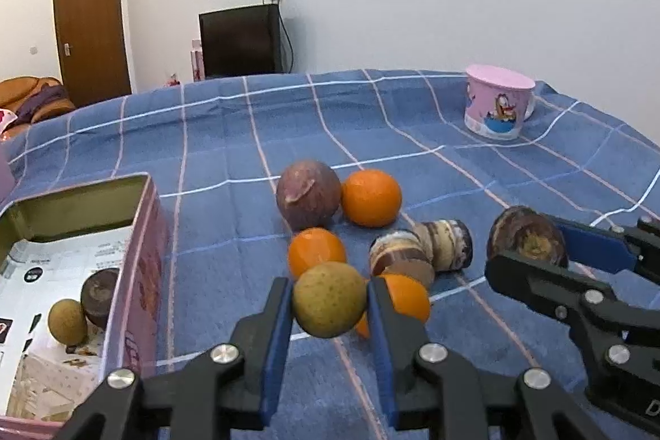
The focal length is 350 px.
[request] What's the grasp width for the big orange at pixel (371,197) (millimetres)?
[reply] 44 mm
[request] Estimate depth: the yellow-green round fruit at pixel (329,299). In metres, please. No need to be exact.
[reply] 0.11 m
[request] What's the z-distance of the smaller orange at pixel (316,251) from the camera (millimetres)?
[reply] 191 mm
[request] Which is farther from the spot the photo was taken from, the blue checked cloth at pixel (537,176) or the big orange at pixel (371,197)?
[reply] the blue checked cloth
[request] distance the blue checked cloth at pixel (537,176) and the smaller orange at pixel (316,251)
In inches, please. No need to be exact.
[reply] 11 in
